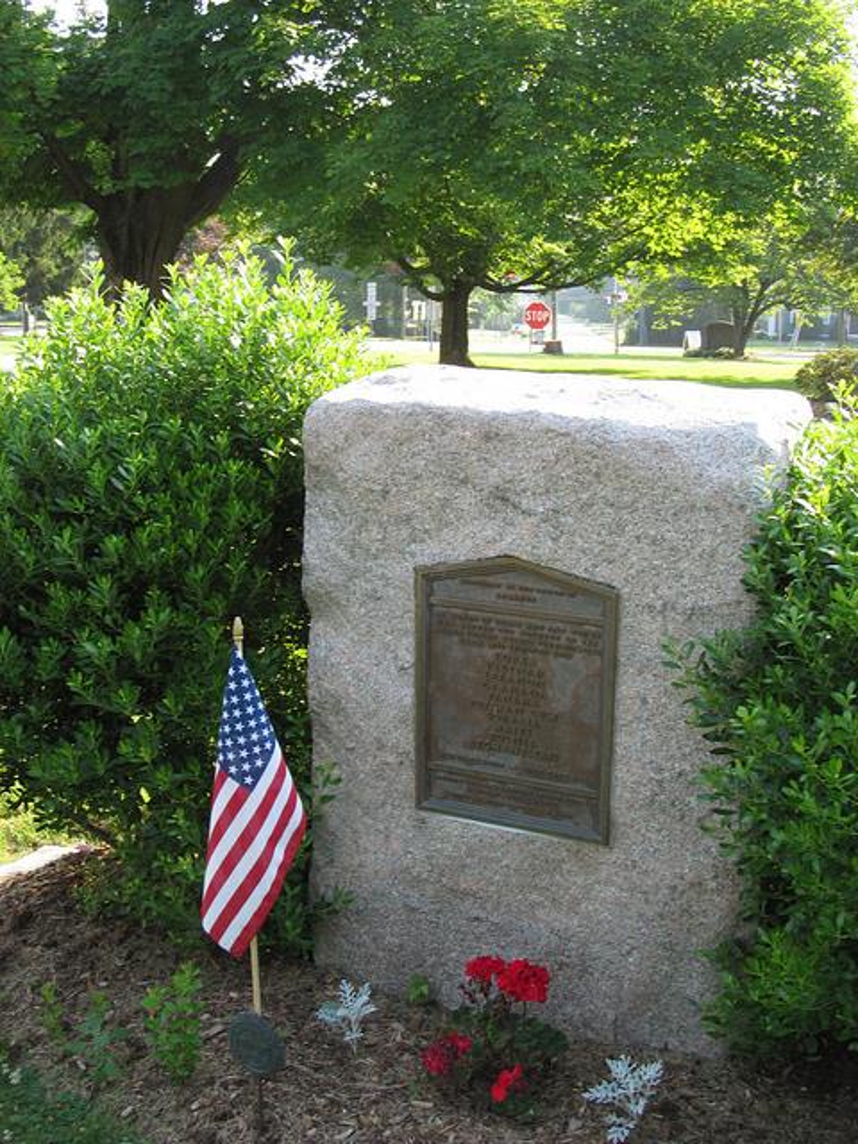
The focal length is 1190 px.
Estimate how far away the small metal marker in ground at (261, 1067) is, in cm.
353.5
